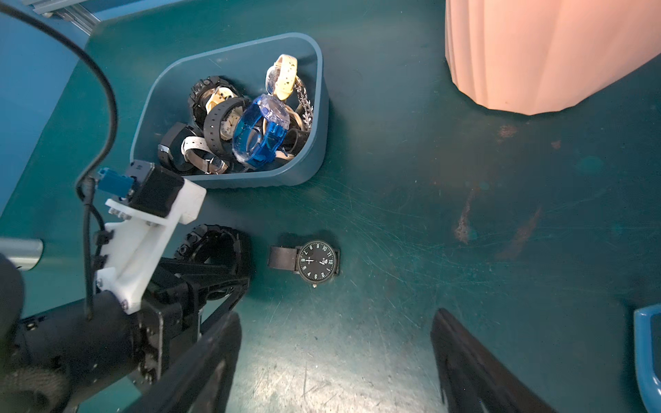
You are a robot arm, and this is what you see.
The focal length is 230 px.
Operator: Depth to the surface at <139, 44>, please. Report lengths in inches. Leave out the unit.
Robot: 18.9
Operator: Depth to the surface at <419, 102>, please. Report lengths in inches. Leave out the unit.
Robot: 10.7
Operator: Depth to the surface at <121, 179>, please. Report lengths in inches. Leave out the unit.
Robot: 6.2
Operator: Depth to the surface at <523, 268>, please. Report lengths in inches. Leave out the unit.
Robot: 7.9
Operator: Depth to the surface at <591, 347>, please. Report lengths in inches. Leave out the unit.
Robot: 6.9
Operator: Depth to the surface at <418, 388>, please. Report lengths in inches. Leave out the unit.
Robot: 7.8
